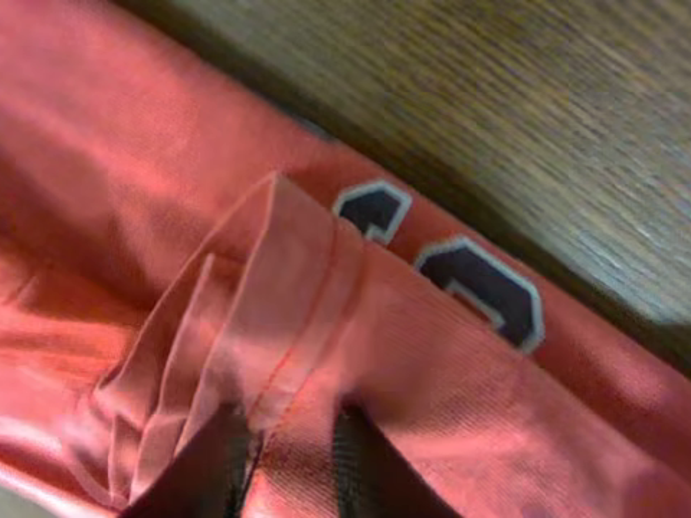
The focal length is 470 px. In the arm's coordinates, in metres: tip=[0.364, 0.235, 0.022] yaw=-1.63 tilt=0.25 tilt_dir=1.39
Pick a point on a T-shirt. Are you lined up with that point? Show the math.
T-shirt: pixel (130, 259)
Where the gripper would land: (287, 428)
Gap right in the picture ~ -0.038 m
Gap up in the picture ~ 0.030 m
Picture right, in the arm's axes = (cos(yaw), sin(yaw)) = (cos(-1.63), sin(-1.63)) = (-0.059, -0.998)
Picture up, in the arm's axes = (-sin(yaw), cos(yaw)) = (0.998, -0.059)
Move = gap right * picture right + gap up * picture up = -0.038 * (-0.059, -0.998) + 0.030 * (0.998, -0.059) = (0.032, 0.036) m
New position = tip + move = (0.364, 0.235) + (0.032, 0.036) = (0.396, 0.271) m
Length of the move = sqrt(0.032**2 + 0.036**2) = 0.048 m
Lined up (within 0.02 m)? 0.048 >= 0.02, so no
